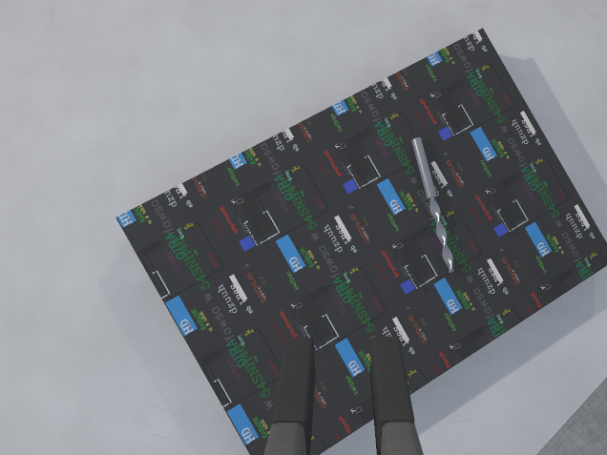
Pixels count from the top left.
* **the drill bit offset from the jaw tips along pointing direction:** 11.7 centimetres.
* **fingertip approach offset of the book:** 10.6 centimetres.
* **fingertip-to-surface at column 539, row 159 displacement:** Right by 11.6 centimetres / up by 1.7 centimetres / forward by 14.1 centimetres.
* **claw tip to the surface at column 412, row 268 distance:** 11.2 centimetres.
